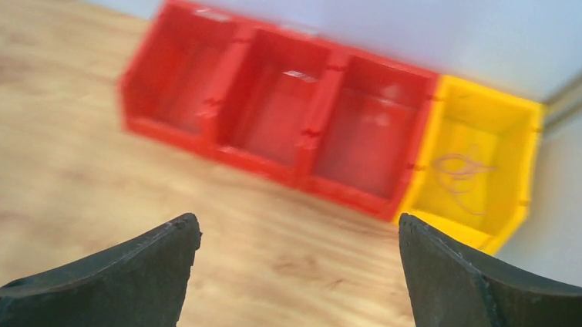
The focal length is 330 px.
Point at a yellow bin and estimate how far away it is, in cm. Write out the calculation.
Location: (517, 146)
Opposite edges: (423, 148), (530, 183)
Size in pixels = √((530 - 423)² + (183 - 148)²) = 113 px
Physical size ≈ 12.2 cm
Distance = focal length × physical size / size in pixels = 330 × 12.2 / 113 = 35.6 cm
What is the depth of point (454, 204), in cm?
42.3
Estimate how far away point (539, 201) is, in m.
0.37
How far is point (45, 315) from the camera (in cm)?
6.4
